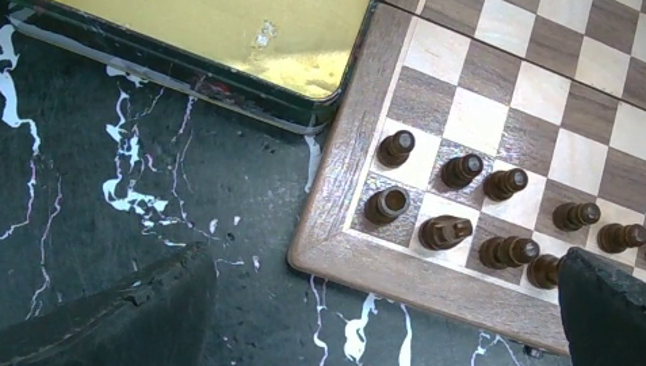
Query: What's the range from the camera to the spot at pixel column 328, row 167?
Result: 28.8 centimetres
Query: What's the depth to the spot at pixel column 210, row 246?
Result: 30.2 centimetres
Query: Determine the distance from the spot at pixel column 299, row 130 to the spot at pixel column 450, row 88.
Result: 8.1 centimetres
Query: If you measured from the camera, would the spot at pixel column 182, row 64 or the spot at pixel column 325, row 39 be closer?
Result: the spot at pixel column 182, row 64
Query: I'd like the distance from the camera to the spot at pixel column 450, row 88.
Result: 30.2 centimetres
Query: depth from camera for the spot at pixel column 299, row 130
Result: 30.9 centimetres
Query: Tell me the distance from the viewpoint to the spot at pixel column 531, row 31.
Result: 31.3 centimetres
